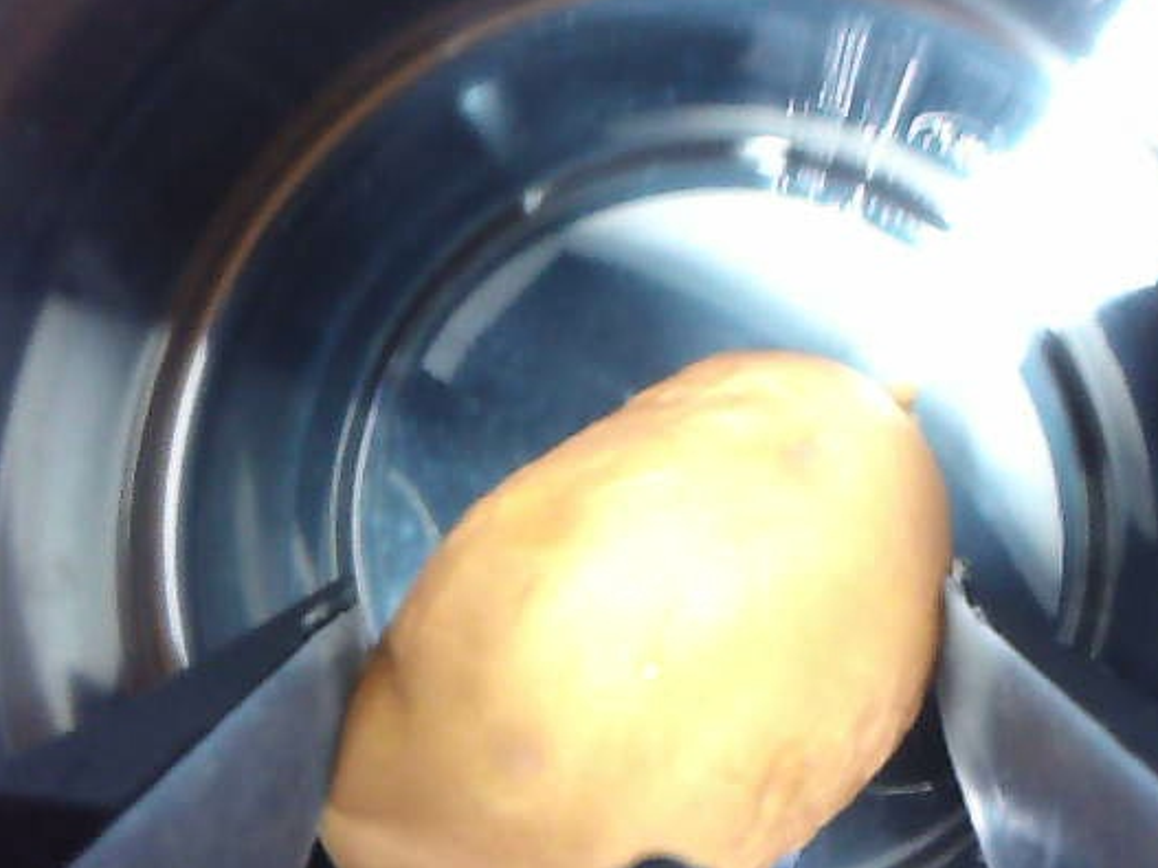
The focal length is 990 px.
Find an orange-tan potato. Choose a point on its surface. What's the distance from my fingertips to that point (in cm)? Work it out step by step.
Where the fingertips would meet: pixel (645, 603), depth ≈ 13.4 cm
Orange-tan potato: pixel (675, 568), depth ≈ 10.5 cm
Ahead = object depth - fingertip depth = 10.5 - 13.4 = -2.9 cm
Right of the fingertips ≈ 0.3 cm
Down from the fingertips ≈ -0.9 cm
Total distance = sqrt(ahead^2 + right^2 + down^2) = sqrt((-2.9)^2 + 0.3^2 + (-0.9)^2) = 3.1 cm
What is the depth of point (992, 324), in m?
0.170
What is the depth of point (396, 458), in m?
0.180
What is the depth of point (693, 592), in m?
0.104
